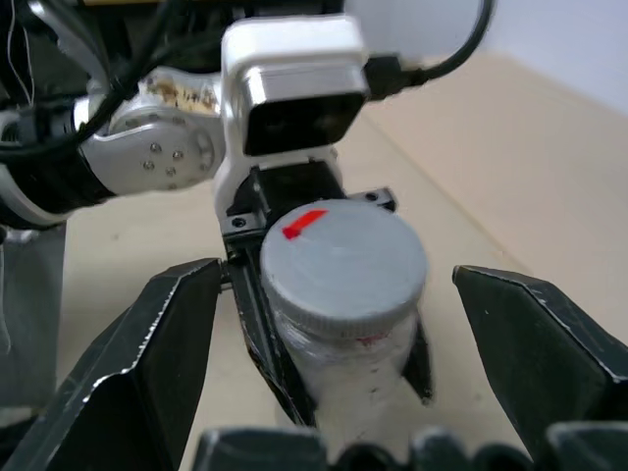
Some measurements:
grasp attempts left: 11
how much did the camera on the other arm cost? Can't tell from a photo.
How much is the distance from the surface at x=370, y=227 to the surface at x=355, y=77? 51 mm
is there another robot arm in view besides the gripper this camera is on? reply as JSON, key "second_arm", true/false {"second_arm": true}
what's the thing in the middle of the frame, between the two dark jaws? It's a clear container with a grey screw-on lid.
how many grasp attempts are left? There are 11 grasp attempts left.
